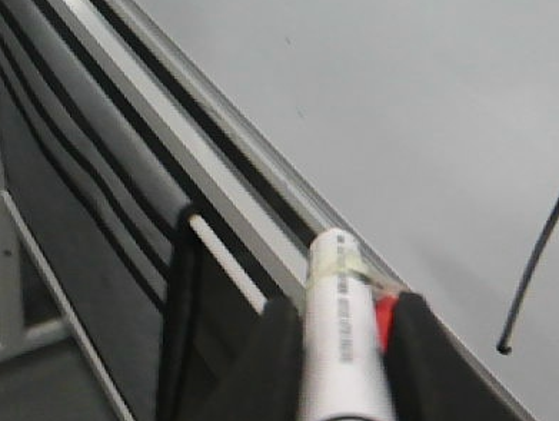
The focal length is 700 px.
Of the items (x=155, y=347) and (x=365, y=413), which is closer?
(x=365, y=413)

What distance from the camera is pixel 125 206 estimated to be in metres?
0.580

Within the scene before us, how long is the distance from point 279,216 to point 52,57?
34.6cm

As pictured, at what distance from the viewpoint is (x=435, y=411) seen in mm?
80

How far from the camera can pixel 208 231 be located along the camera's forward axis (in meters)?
0.486

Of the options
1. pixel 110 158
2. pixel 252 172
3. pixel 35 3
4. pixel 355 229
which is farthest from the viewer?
pixel 35 3

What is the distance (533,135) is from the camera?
24.5cm

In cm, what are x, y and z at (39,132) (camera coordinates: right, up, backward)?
(-23.7, 7.9, -72.2)

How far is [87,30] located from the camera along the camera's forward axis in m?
0.547

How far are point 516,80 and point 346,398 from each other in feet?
0.625

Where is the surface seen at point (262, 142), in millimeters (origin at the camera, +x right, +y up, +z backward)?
(-10, 38, -396)

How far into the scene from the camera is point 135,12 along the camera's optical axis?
1.598 ft

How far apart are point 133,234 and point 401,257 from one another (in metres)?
0.308

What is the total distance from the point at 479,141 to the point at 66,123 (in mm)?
475

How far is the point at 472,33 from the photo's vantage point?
256mm

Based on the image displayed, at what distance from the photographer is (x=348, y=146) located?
334 millimetres

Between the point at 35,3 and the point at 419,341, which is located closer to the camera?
the point at 419,341

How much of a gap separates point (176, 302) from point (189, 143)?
0.483ft

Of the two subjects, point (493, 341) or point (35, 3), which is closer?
point (493, 341)

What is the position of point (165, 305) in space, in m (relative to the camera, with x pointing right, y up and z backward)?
(-0.087, -0.072, -0.557)

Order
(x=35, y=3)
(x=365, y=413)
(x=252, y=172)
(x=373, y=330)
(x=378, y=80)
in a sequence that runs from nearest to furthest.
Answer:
(x=365, y=413) < (x=373, y=330) < (x=378, y=80) < (x=252, y=172) < (x=35, y=3)

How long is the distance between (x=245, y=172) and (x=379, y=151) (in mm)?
133

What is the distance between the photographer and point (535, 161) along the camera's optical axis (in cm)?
24.7
